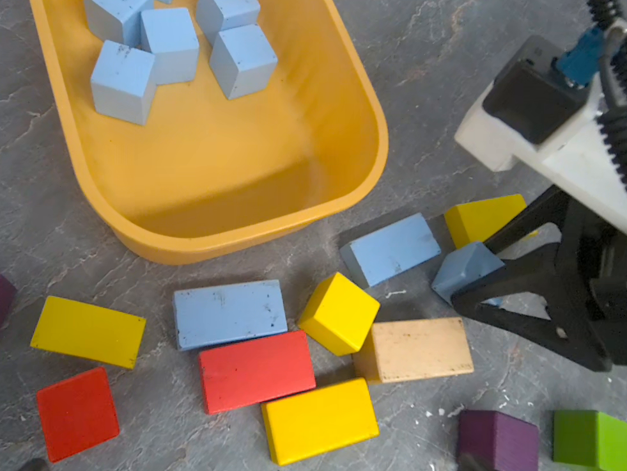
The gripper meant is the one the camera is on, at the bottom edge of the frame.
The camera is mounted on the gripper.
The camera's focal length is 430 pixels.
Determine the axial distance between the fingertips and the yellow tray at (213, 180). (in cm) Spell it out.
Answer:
nineteen centimetres
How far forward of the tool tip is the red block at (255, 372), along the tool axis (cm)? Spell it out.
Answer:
eleven centimetres
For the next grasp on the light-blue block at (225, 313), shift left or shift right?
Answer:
left
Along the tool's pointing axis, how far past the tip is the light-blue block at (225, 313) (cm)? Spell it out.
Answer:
twelve centimetres
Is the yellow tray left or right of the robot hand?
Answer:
left
